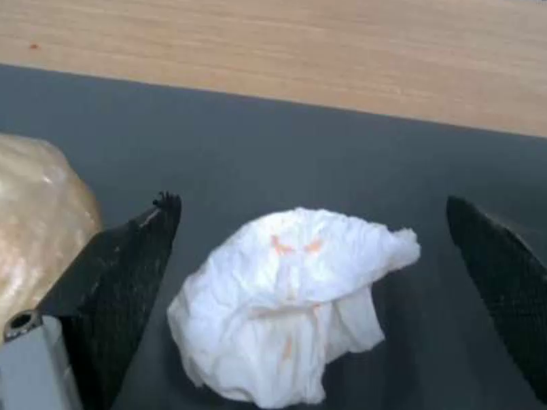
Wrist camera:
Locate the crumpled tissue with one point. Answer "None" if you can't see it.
(291, 301)
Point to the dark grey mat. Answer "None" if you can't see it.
(250, 145)
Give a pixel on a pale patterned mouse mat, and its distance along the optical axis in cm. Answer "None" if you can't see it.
None
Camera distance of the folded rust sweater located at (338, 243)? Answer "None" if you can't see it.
None
